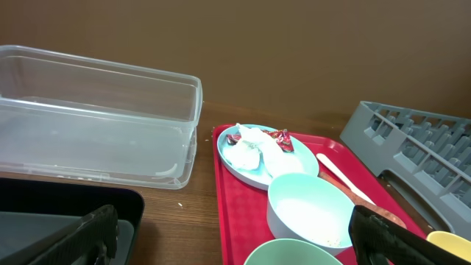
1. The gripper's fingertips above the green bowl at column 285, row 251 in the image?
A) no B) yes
B
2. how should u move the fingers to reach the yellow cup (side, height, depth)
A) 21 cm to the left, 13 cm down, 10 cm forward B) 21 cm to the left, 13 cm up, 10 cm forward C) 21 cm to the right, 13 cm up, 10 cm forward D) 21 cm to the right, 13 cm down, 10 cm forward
D
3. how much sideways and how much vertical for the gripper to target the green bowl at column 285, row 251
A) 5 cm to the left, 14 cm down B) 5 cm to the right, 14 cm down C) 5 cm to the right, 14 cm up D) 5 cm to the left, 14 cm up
B
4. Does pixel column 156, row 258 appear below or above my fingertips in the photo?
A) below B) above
A
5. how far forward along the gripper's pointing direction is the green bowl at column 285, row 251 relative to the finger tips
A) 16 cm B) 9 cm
B
